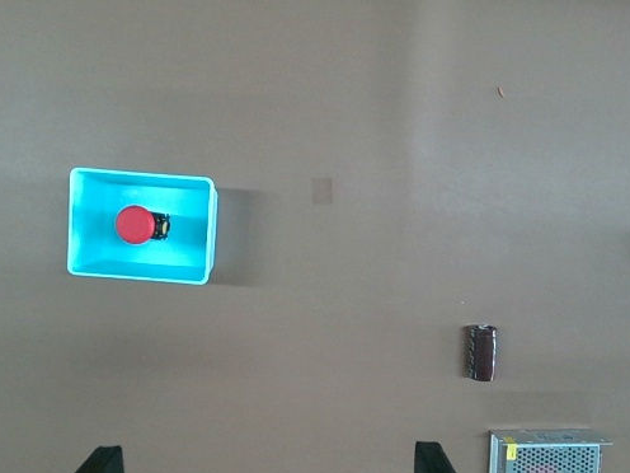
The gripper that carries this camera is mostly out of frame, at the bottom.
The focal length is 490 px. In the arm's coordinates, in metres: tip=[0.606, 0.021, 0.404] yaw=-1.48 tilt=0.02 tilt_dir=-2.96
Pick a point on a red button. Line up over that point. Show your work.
Red button: at (135, 220)
Where the gripper would land: (294, 284)
Error right in the picture ≈ -0.157 m
Error up in the picture ≈ 0.078 m
Picture right, in the arm's axes = (cos(yaw), sin(yaw)) = (cos(-1.48), sin(-1.48)) = (0.091, -0.996)
Picture up, in the arm's axes = (-sin(yaw), cos(yaw)) = (0.996, 0.091)
Move = error right × picture right + error up × picture up = -0.157 × (0.091, -0.996) + 0.078 × (0.996, 0.091) = (0.063, 0.163) m
Goal = tip + move = (0.606, 0.021) + (0.063, 0.163) = (0.669, 0.184) m
Distance to move = √(0.063² + 0.163²) = 0.175 m
Already lined up (within 0.02 m)? 0.175 ≥ 0.02, so no
